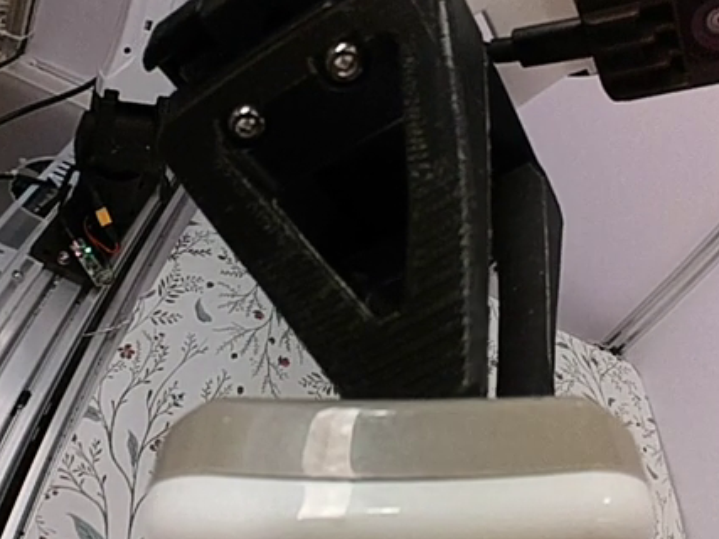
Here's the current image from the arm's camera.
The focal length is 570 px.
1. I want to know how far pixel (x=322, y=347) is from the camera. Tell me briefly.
The camera is 3.1 inches from pixel (x=322, y=347).
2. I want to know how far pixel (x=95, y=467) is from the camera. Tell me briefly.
The camera is 14.8 inches from pixel (x=95, y=467).
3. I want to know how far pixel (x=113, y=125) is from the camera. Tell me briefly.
The camera is 17.3 inches from pixel (x=113, y=125).
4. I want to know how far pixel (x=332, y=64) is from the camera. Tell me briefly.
The camera is 3.8 inches from pixel (x=332, y=64).
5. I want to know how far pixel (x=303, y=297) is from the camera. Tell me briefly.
The camera is 3.3 inches from pixel (x=303, y=297).
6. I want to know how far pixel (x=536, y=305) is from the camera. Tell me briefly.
The camera is 4.4 inches from pixel (x=536, y=305).
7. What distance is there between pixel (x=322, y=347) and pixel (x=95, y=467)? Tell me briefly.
The distance is about 14.9 inches.
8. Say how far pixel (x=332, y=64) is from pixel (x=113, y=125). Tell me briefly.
About 16.1 inches, straight-line.
